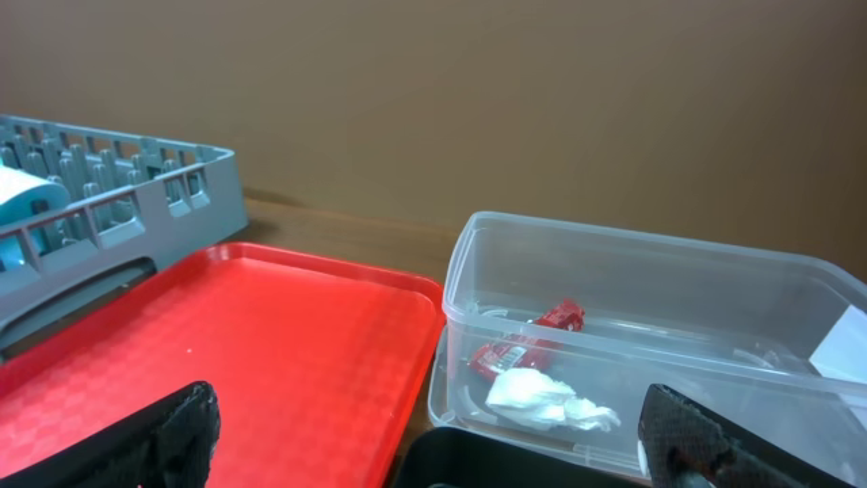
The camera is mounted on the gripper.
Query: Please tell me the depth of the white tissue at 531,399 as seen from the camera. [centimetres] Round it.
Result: 30 centimetres.
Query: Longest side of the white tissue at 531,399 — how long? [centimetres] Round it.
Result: 7 centimetres.
